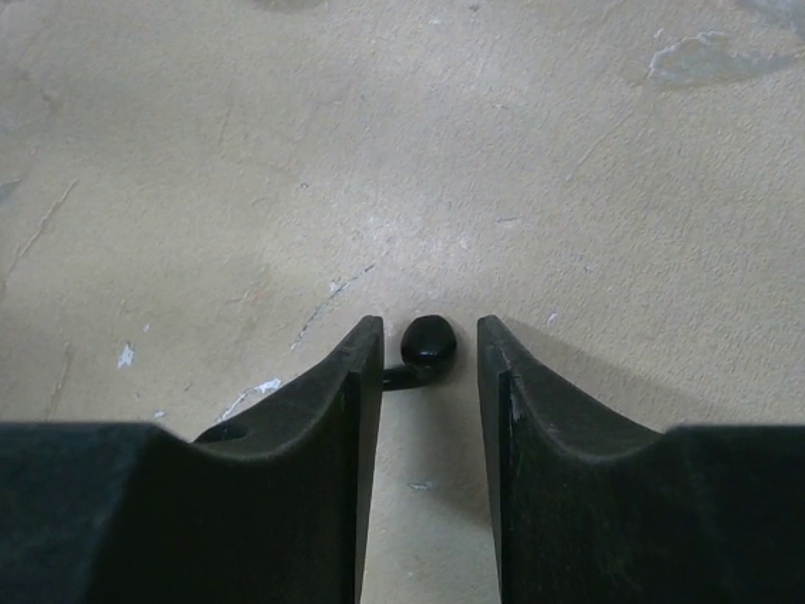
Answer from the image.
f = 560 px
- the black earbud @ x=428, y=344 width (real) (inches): 0.6
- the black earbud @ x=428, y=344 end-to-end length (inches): 0.9
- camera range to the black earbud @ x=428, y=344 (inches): 5.9
